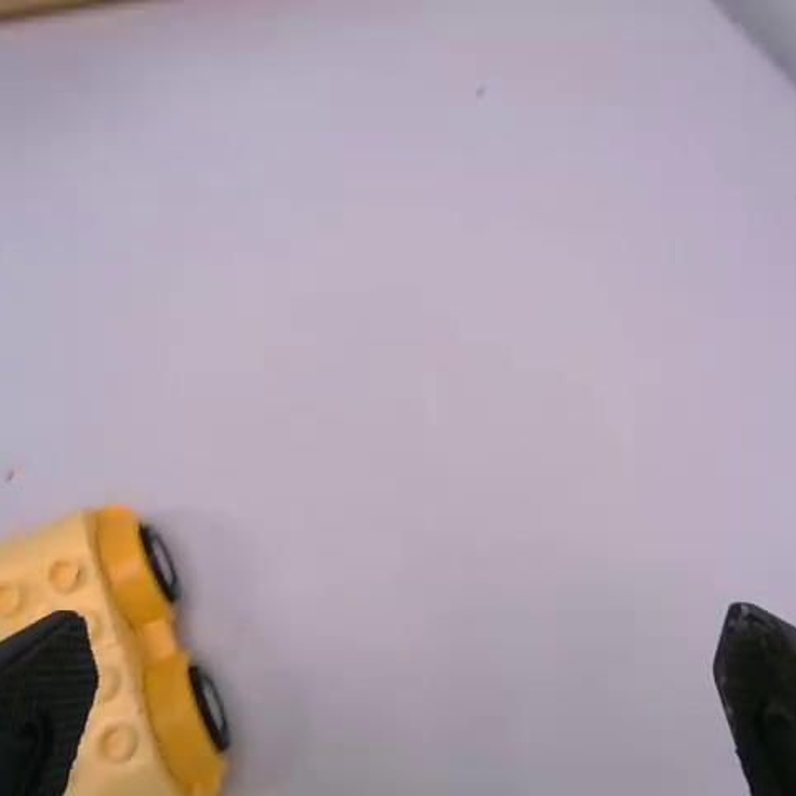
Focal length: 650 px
- TCP correction for the yellow lego block near <155, 737>: left by 0.065 metres and down by 0.080 metres
- gripper approach distance the yellow lego block near <155, 737>: 0.045 metres
